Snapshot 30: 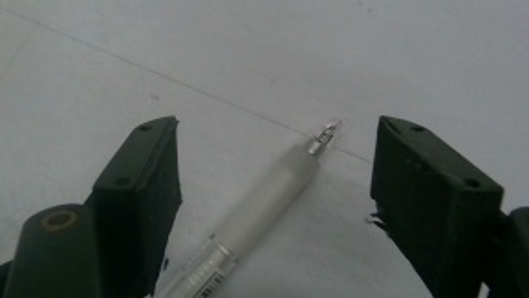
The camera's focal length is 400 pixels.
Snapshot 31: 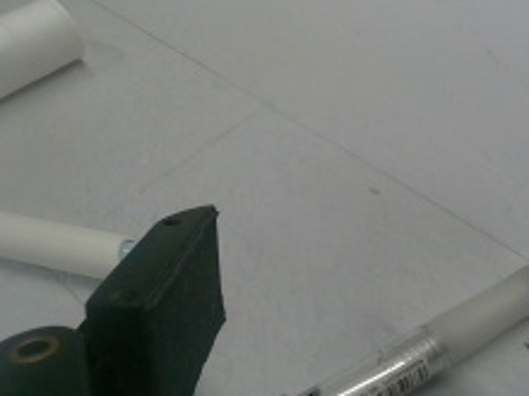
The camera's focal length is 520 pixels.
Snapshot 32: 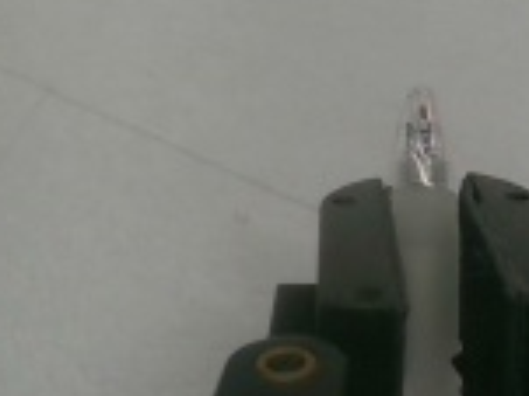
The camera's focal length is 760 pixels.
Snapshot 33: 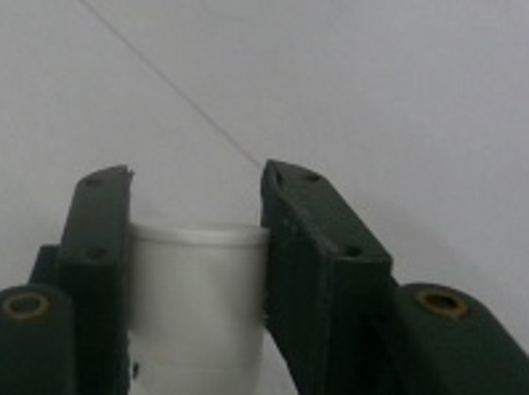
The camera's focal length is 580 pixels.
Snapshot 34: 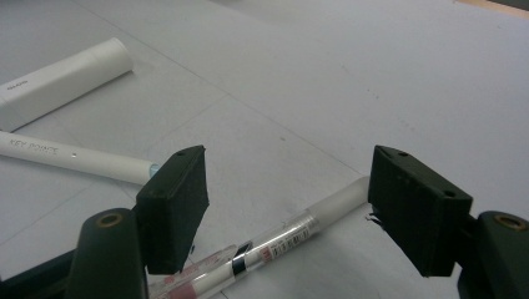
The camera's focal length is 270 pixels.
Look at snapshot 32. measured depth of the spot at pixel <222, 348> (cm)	15.7
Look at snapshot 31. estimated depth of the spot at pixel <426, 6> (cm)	23.9
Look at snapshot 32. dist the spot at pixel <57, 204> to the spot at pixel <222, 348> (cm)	4.9
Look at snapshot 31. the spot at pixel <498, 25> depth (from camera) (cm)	22.5
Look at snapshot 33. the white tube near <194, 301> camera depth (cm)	9.2
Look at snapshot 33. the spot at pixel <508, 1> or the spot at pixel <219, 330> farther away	spot at pixel <508, 1>
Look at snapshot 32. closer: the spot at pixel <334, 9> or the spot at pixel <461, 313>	spot at pixel <461, 313>
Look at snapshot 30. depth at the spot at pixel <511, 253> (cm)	6.8
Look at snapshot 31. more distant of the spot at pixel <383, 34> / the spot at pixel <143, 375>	spot at pixel <383, 34>
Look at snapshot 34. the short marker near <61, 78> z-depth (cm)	17.0
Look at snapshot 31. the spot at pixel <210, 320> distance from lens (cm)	9.5
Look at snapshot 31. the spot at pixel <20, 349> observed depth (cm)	6.8
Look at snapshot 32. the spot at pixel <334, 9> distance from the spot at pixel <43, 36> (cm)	7.0
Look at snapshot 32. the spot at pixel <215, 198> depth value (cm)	17.0
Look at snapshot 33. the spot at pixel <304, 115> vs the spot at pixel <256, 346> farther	spot at pixel <304, 115>
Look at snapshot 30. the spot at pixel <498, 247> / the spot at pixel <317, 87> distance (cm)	8.5
